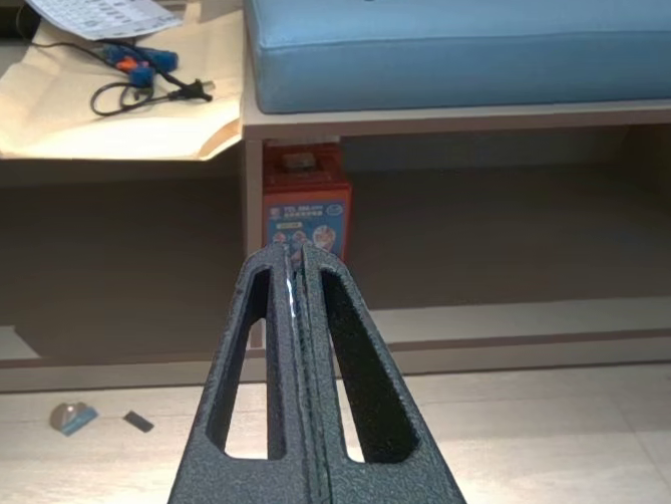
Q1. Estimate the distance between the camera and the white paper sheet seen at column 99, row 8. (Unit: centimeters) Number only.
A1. 93.3

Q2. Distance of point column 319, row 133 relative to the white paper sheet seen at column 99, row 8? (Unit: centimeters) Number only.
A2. 42.7

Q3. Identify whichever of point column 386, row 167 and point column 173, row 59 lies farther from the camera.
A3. point column 386, row 167

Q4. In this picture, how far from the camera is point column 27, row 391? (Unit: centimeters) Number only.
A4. 91.3

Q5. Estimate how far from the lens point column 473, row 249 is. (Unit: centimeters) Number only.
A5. 116.9

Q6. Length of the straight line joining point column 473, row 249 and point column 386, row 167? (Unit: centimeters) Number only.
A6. 28.4

